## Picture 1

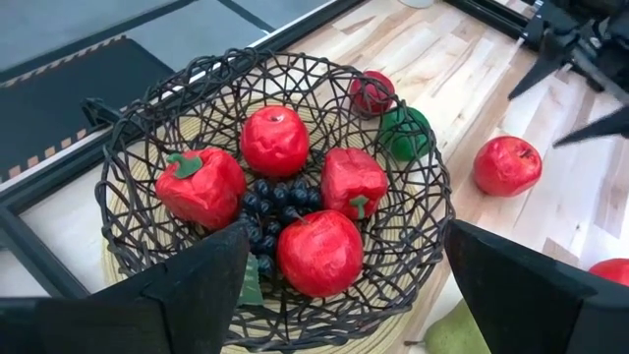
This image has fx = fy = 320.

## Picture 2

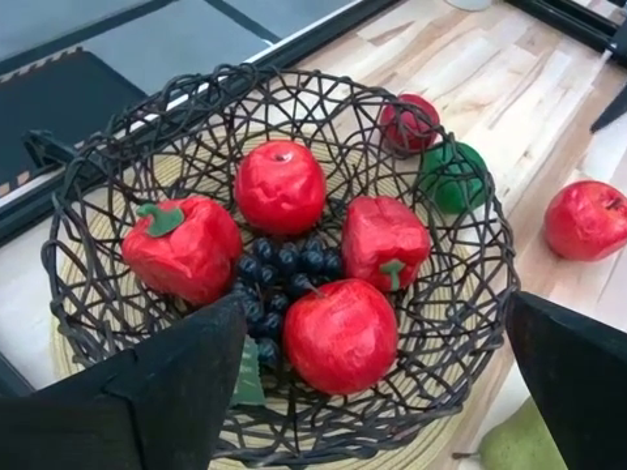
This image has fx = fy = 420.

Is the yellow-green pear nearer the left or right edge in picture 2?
right
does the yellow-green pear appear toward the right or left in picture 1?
right
